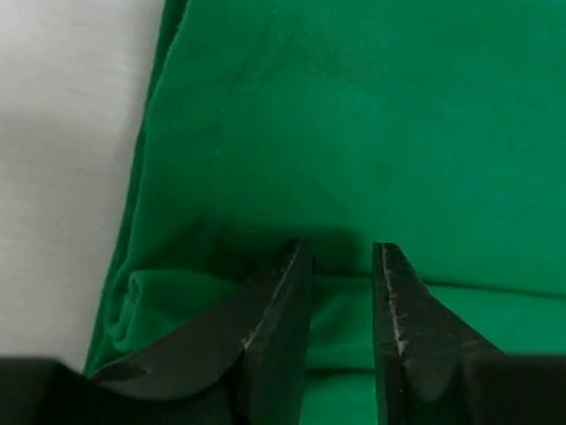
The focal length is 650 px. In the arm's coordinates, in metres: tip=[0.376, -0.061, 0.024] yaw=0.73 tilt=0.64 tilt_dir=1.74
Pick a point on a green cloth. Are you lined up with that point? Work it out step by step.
Green cloth: at (540, 128)
Going straight down, the gripper lands at: (330, 242)
Error right in the picture ~ 0.057 m
Error up in the picture ~ 0.023 m
Picture right, in the arm's axes = (cos(yaw), sin(yaw)) = (cos(0.73), sin(0.73)) = (0.745, 0.667)
Picture up, in the arm's axes = (-sin(yaw), cos(yaw)) = (-0.667, 0.745)
Move = error right * picture right + error up * picture up = 0.057 * (0.745, 0.667) + 0.023 * (-0.667, 0.745) = (0.027, 0.055) m
New position = tip + move = (0.376, -0.061) + (0.027, 0.055) = (0.403, -0.006) m
Length of the move = sqrt(0.027**2 + 0.055**2) = 0.061 m
Lined up (within 0.02 m)? 0.061 >= 0.02, so no
